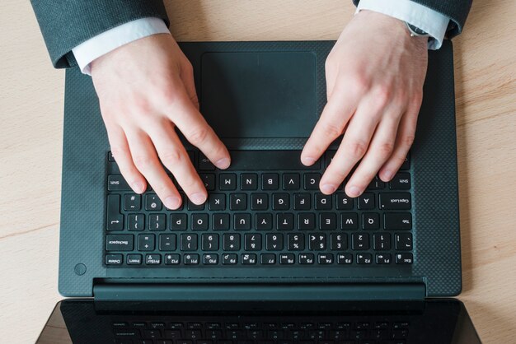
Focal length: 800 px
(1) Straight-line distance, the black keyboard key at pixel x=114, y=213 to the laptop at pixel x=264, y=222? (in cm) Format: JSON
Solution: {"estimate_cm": 13.5}
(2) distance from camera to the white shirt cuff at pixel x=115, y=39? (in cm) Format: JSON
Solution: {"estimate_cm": 71.3}
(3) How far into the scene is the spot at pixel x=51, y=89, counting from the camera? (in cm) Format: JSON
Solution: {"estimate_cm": 74.9}
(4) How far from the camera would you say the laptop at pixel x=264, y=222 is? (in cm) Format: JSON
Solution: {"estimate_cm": 71.5}
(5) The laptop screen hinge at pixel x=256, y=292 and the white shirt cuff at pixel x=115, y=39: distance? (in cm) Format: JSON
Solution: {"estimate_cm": 25.8}
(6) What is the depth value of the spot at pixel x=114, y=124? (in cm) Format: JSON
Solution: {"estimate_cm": 71.8}
